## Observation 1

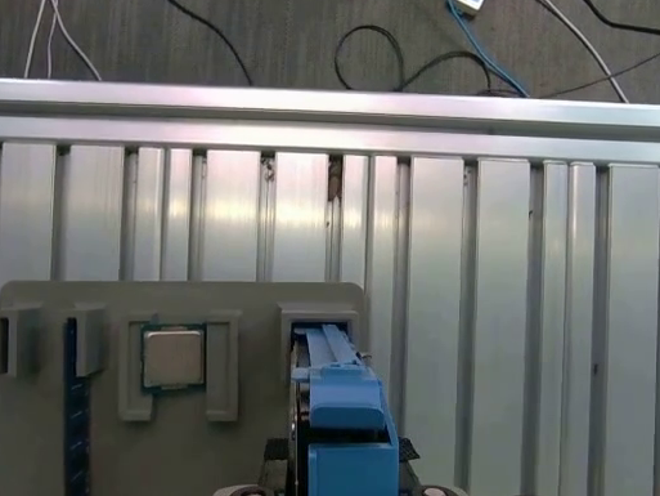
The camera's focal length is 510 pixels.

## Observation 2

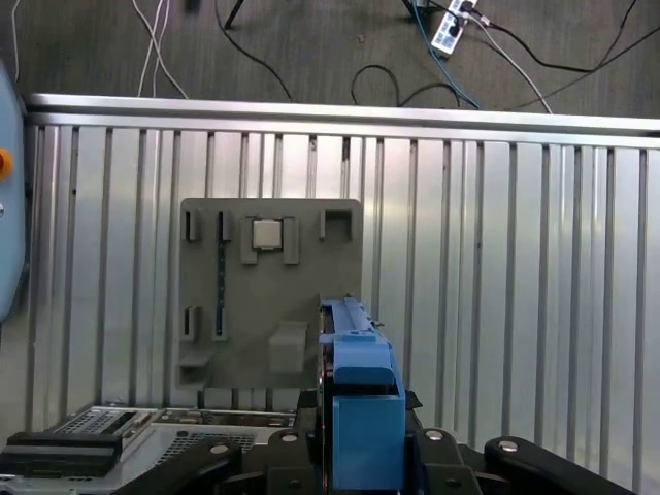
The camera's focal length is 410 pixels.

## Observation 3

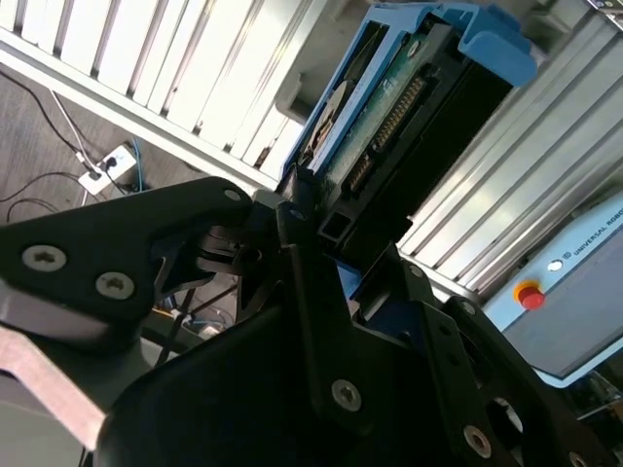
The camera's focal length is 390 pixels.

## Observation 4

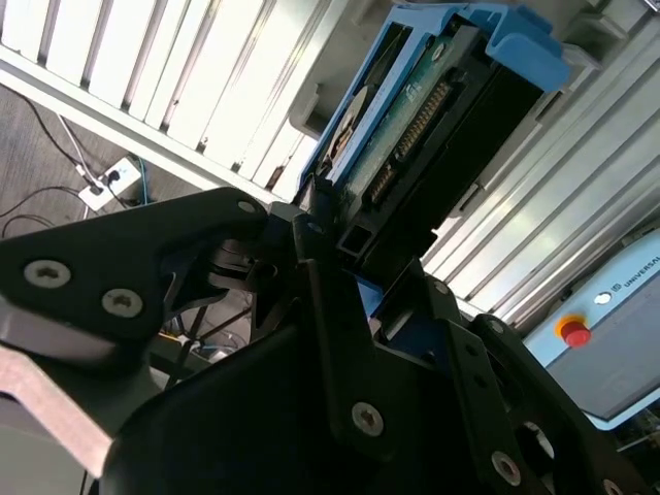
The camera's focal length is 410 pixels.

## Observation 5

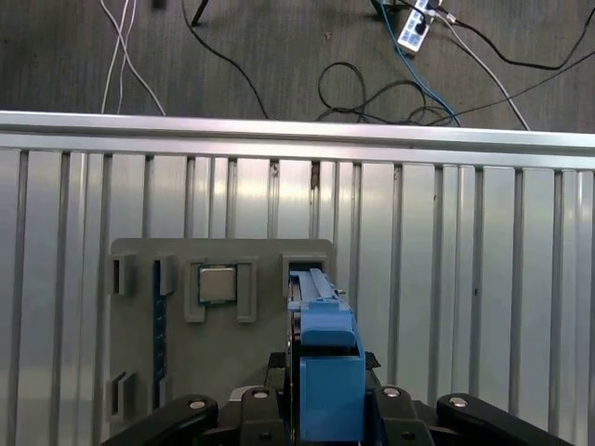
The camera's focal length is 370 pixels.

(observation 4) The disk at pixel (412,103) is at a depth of 0.118 metres.
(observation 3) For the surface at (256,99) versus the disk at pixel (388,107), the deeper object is the surface at (256,99).
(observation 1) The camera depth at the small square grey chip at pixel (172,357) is 0.272 metres.
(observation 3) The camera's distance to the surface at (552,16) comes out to 0.343 metres.
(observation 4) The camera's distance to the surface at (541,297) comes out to 0.507 metres.
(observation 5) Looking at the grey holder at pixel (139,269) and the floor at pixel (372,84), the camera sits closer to the grey holder.
